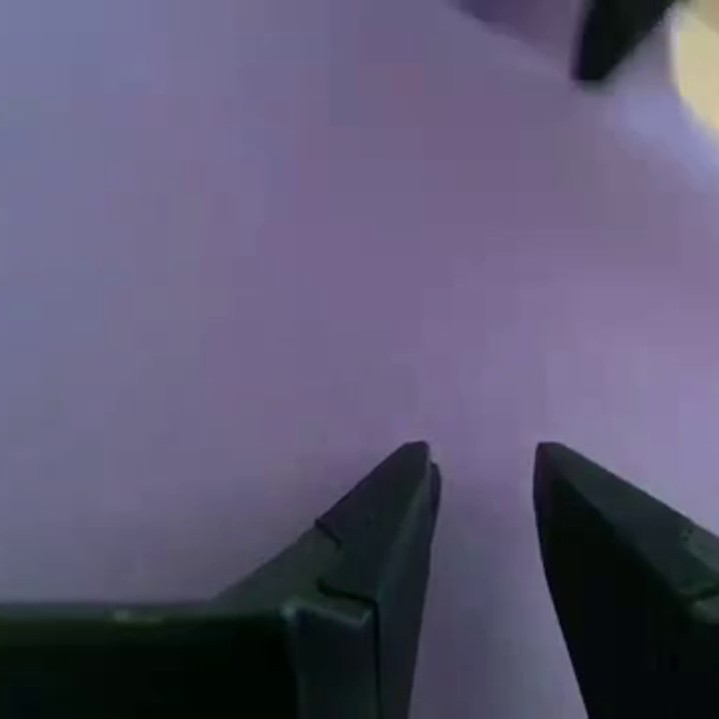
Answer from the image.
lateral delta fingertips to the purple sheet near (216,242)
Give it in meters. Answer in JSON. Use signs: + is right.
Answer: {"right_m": -0.049}
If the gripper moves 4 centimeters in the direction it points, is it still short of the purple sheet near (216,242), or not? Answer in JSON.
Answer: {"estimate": false}
